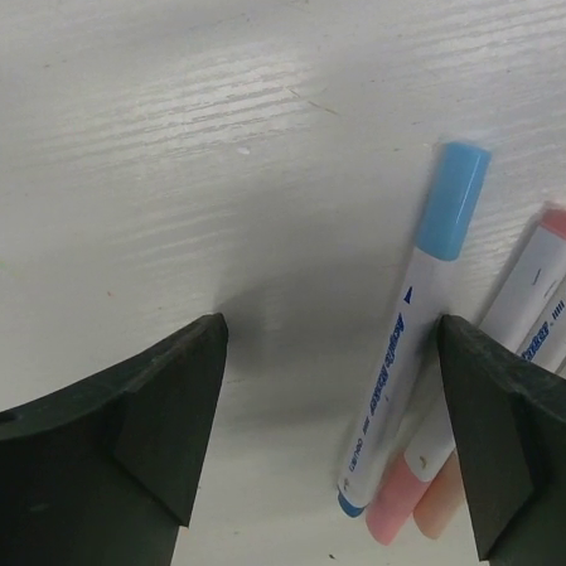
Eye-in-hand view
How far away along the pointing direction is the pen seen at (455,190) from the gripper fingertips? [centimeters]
1.8 cm
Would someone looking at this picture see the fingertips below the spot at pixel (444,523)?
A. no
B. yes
A
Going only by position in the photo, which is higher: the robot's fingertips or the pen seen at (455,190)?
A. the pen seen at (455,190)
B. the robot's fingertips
A
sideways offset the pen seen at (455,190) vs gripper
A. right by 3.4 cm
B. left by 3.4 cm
A
